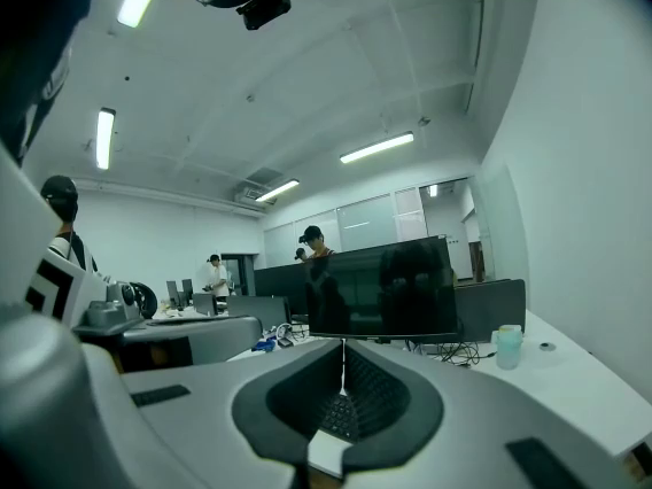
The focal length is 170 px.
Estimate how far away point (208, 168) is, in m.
2.551
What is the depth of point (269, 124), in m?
2.209
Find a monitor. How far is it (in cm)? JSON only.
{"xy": [388, 290], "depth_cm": 63.2}
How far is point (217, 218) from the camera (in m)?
3.550
